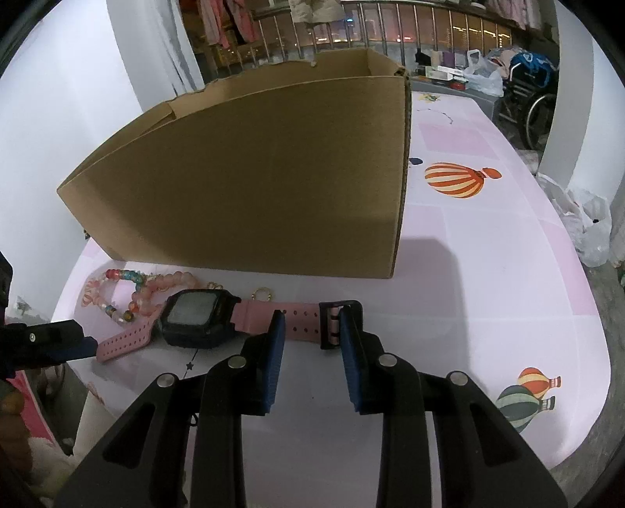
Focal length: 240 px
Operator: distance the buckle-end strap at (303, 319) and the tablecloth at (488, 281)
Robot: 118 mm
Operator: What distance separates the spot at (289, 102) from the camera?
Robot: 64 mm
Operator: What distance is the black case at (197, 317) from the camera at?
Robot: 124 mm
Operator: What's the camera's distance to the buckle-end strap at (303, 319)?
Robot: 122 mm
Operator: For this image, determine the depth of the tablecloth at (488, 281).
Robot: 121 mm
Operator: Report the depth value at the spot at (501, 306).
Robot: 108 mm
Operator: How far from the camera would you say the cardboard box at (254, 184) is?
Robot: 96 mm
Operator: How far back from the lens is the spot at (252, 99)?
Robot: 64 mm
